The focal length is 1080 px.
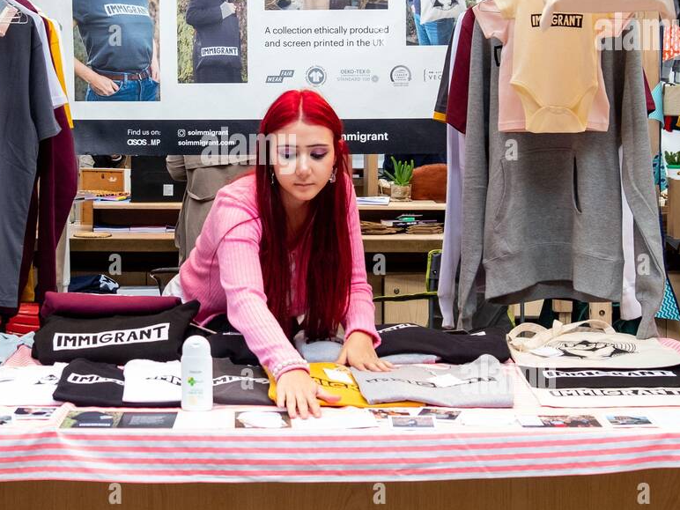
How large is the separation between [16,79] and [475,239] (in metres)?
1.55

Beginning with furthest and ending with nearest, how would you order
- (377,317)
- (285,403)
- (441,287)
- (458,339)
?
(377,317) > (441,287) > (458,339) > (285,403)

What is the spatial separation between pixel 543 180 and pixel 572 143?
143 millimetres

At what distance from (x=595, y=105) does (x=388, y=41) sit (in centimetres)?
121

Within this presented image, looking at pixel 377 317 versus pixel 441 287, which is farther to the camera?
pixel 377 317

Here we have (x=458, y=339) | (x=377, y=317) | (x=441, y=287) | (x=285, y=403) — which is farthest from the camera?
(x=377, y=317)

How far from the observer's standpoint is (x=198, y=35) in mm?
4233

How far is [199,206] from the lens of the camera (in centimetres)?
464

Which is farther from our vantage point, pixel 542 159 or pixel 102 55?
pixel 102 55

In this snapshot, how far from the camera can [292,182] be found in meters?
2.78

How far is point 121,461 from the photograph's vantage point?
7.88 feet

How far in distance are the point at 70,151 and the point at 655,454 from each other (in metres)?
2.06

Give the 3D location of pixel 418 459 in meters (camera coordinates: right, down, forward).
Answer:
(0.17, 0.45, 2.45)

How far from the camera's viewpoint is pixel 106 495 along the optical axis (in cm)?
271

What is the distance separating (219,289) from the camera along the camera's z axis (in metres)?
3.09

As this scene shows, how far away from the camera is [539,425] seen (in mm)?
2543

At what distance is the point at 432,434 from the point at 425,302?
3.51 m

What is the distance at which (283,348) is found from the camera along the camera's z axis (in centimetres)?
265

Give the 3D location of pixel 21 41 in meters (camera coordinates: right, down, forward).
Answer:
(-1.01, -0.68, 3.34)

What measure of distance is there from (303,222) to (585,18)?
41.8 inches

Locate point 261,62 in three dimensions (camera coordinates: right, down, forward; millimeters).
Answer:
(-313, -765, 4272)

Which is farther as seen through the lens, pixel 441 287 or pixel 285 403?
pixel 441 287

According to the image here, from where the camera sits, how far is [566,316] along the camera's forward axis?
4606 millimetres
